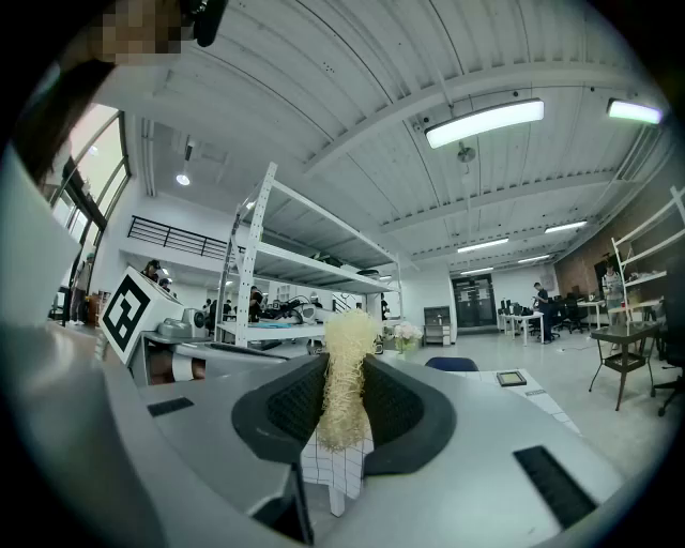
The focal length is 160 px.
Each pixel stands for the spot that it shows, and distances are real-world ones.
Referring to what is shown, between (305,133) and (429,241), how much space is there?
12.070ft

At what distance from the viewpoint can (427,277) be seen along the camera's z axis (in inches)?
199.39

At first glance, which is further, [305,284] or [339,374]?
[305,284]

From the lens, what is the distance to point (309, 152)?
164.6cm

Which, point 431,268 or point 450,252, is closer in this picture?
point 450,252

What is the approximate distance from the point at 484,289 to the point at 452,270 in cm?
121.2

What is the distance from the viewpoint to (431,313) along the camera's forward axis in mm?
4796

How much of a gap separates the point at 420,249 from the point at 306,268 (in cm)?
412.2

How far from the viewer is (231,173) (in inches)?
70.94

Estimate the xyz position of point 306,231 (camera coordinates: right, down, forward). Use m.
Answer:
(-0.373, -0.418, 1.469)

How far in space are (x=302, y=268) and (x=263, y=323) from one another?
1.641 ft

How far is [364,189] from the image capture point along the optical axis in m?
2.304

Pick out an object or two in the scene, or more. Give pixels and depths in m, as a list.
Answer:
- sponge (349, 326): 0.104 m

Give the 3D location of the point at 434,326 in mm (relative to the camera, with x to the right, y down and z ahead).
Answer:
(2775, 1611, 4641)

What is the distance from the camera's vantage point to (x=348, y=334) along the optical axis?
101mm

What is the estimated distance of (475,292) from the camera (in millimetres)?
4312

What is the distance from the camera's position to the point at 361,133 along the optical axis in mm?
1239

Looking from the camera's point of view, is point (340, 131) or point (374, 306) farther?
point (374, 306)
